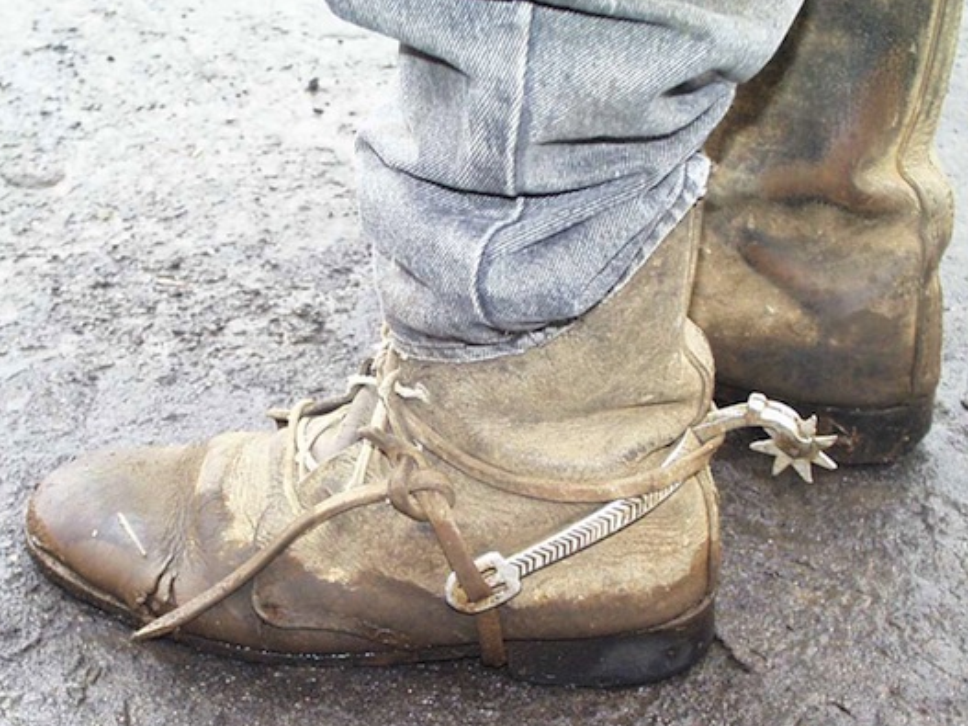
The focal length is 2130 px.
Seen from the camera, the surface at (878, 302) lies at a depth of 105.4 cm.
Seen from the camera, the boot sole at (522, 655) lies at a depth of 94.7 cm.
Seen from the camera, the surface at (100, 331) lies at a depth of 119.0 cm.
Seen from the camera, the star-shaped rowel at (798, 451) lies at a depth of 96.8 cm.
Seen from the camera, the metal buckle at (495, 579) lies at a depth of 91.8 cm.
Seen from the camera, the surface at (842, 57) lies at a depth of 102.6 cm.
